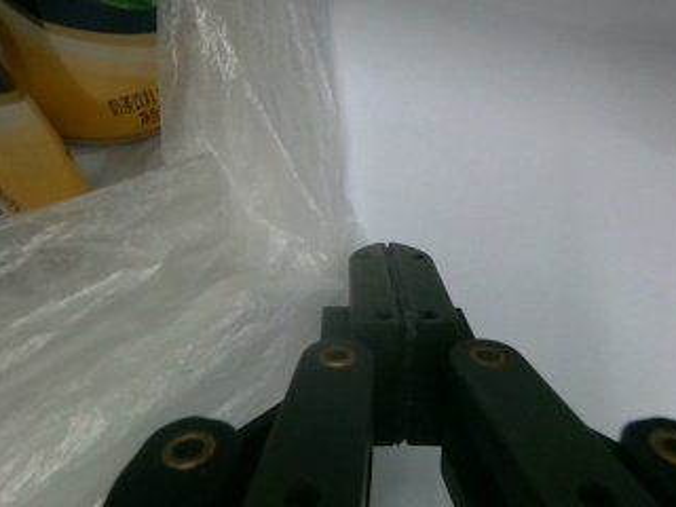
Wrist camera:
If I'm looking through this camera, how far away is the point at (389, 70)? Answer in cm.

Estimated at 16cm.

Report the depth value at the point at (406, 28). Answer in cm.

Close to 17cm.

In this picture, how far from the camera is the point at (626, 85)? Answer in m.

About 0.17m from the camera.

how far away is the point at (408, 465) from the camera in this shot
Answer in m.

About 0.08m.

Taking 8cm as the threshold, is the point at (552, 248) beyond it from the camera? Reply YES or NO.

YES.

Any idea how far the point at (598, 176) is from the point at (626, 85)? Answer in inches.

Just about 2in.

